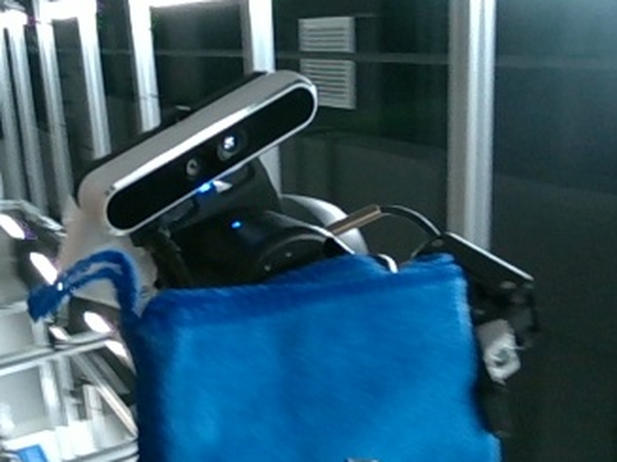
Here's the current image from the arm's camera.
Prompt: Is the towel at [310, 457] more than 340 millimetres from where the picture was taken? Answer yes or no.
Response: no

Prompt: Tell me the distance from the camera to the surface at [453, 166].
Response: 1089 millimetres

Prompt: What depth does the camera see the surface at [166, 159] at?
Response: 267 millimetres

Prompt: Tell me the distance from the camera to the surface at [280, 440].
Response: 241 millimetres

